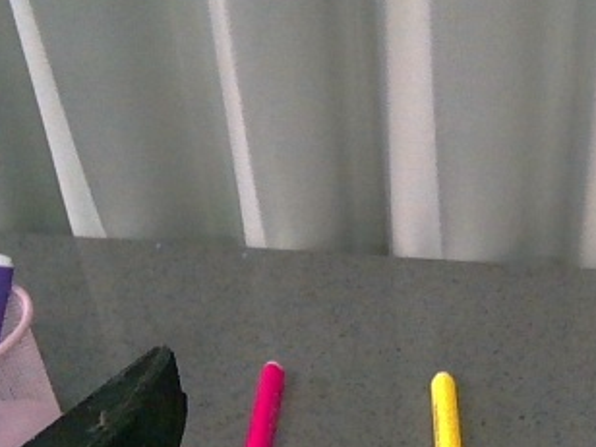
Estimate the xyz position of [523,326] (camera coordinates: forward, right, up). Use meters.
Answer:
(0.566, 0.170, -0.078)

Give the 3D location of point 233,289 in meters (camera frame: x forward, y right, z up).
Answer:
(0.650, -0.051, -0.054)

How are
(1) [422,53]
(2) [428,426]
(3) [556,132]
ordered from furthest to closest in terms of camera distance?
(3) [556,132] > (1) [422,53] > (2) [428,426]

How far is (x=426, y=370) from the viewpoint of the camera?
0.535 meters

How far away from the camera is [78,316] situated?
64.0cm

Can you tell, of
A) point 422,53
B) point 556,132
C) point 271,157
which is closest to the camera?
point 422,53

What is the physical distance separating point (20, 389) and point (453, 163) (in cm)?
34.3

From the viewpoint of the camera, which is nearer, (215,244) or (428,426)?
(428,426)

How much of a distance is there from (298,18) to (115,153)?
0.688 feet

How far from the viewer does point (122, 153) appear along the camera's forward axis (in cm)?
69.9

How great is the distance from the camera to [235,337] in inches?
23.33

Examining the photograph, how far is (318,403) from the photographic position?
1.705ft

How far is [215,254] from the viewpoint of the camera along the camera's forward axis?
70.2 cm

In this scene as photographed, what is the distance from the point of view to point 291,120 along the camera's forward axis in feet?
2.101

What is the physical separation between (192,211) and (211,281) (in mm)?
115

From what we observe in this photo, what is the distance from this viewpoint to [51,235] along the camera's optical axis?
2.484ft

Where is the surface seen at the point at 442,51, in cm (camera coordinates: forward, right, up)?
(55.2, 10.5, 12.6)

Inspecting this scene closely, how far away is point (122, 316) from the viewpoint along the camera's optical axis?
634mm

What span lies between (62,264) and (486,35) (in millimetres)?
412

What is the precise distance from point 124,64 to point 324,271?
9.32 inches

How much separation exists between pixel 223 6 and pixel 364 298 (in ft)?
0.814

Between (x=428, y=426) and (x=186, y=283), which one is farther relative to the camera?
(x=186, y=283)
